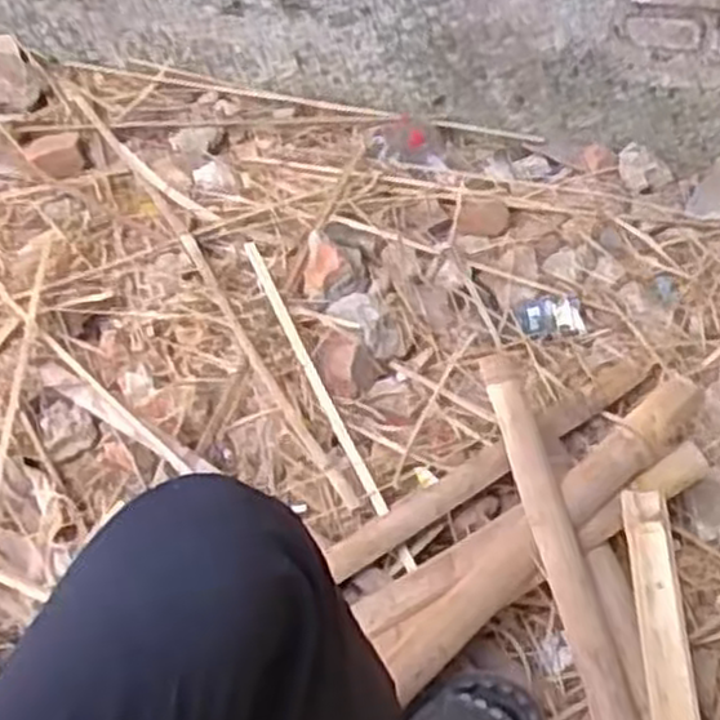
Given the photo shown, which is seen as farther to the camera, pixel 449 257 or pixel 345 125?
pixel 345 125

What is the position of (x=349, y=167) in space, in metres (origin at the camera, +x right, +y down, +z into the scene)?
(-0.012, -0.281, 1.374)

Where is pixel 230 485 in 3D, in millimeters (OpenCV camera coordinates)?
(-65, 64, 501)

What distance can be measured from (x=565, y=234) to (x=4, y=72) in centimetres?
86.2

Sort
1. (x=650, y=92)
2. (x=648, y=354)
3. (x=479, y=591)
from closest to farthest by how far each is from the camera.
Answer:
(x=479, y=591)
(x=648, y=354)
(x=650, y=92)

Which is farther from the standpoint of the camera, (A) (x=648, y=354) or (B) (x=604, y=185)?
(B) (x=604, y=185)

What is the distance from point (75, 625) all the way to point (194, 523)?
0.072 metres

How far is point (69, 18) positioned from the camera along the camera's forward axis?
4.803ft

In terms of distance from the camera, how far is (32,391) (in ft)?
3.743

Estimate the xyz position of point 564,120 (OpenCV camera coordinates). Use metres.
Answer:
(0.308, -0.359, 1.384)

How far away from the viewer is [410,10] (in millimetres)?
1308

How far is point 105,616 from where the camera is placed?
0.470 meters

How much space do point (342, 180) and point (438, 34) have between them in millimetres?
247

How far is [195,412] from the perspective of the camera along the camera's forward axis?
1.119m

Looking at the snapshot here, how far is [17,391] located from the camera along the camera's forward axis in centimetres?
114.3

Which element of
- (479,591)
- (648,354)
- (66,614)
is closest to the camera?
(66,614)

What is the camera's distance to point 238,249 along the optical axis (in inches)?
49.05

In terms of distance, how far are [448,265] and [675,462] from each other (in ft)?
1.411

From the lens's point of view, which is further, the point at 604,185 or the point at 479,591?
the point at 604,185

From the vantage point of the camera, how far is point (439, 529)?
3.397 feet

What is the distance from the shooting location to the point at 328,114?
1442 millimetres

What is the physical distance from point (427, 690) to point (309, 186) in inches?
28.72

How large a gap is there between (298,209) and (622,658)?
0.734 metres
